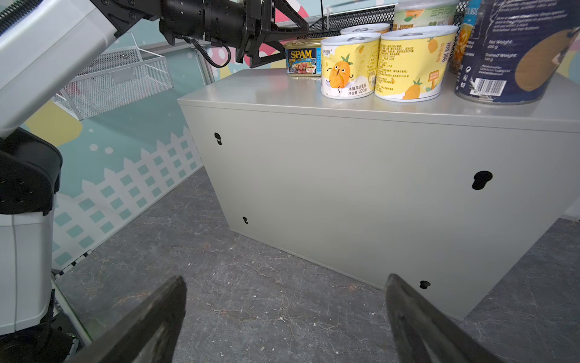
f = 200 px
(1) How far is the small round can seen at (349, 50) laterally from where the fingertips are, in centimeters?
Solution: right 8.0 centimeters
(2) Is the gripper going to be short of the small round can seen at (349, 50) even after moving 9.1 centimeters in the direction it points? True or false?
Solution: true
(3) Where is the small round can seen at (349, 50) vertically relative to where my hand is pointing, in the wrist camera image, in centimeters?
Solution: up 10.0 centimeters
